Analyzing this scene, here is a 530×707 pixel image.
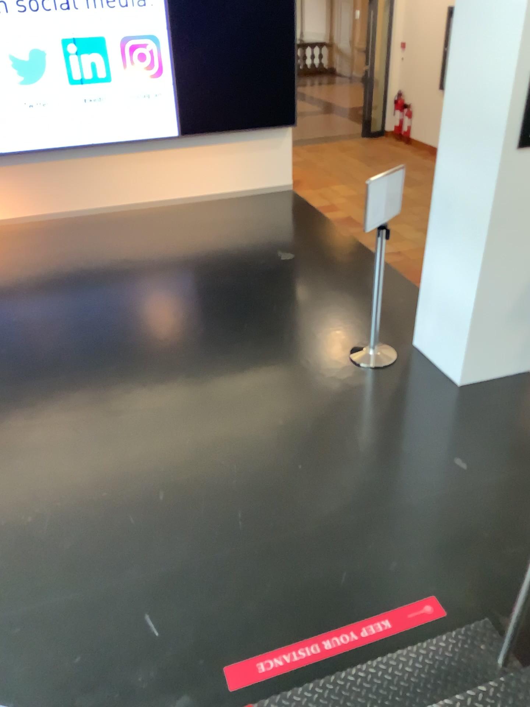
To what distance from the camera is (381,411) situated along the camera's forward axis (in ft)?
12.5

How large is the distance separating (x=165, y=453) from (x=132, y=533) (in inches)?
24.5

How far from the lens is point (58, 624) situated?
2566 mm

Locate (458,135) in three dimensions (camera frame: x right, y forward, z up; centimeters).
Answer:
(117, 349, 126)

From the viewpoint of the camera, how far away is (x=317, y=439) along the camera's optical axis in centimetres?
360

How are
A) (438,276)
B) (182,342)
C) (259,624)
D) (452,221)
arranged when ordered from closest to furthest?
(259,624), (452,221), (438,276), (182,342)

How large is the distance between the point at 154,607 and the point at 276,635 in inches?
22.3

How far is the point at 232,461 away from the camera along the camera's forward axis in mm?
3449

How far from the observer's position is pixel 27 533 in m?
3.01

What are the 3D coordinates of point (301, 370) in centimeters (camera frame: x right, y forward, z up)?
(27, 427, -18)

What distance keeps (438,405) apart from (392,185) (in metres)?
1.54

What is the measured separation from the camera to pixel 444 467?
11.0 ft

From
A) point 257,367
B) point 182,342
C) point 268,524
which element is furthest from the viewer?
point 182,342

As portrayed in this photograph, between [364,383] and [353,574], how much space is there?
1604 millimetres

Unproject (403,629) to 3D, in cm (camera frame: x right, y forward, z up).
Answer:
(59, 248, -121)

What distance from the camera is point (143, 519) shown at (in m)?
3.08

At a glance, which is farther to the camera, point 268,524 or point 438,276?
point 438,276

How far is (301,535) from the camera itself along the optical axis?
295cm

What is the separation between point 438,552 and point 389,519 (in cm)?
30

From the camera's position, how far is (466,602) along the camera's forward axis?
103 inches

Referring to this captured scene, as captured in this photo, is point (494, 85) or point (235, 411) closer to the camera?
point (494, 85)

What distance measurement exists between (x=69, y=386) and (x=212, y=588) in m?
2.05

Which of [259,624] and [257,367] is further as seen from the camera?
[257,367]
